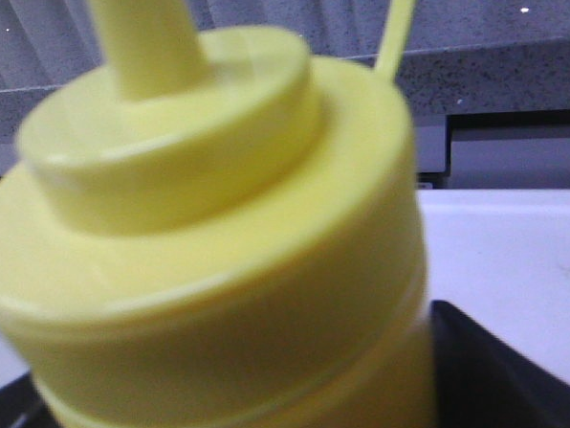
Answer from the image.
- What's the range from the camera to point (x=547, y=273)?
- 245mm.
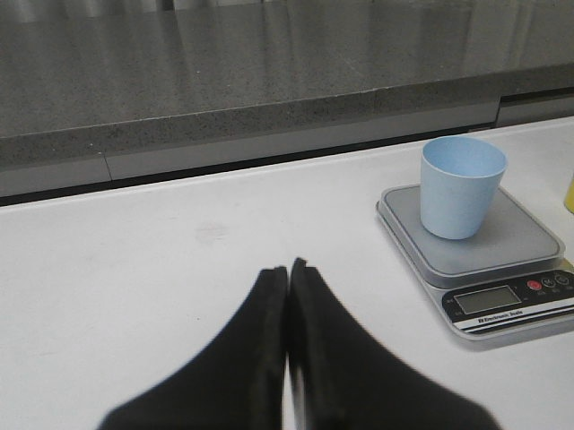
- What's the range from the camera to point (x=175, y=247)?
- 504mm.
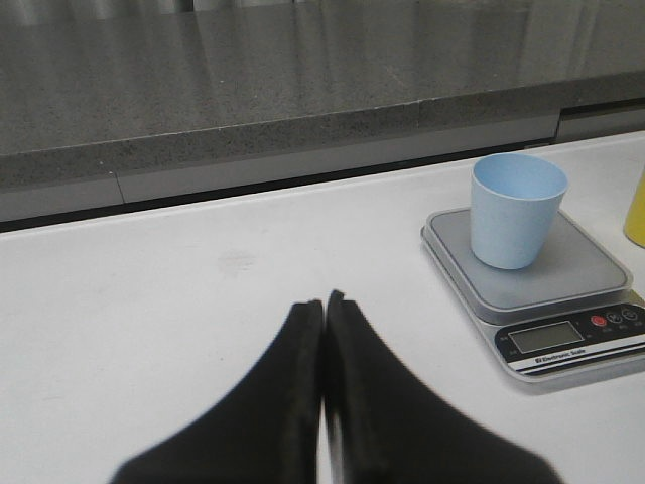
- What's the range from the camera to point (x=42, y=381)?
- 408mm.
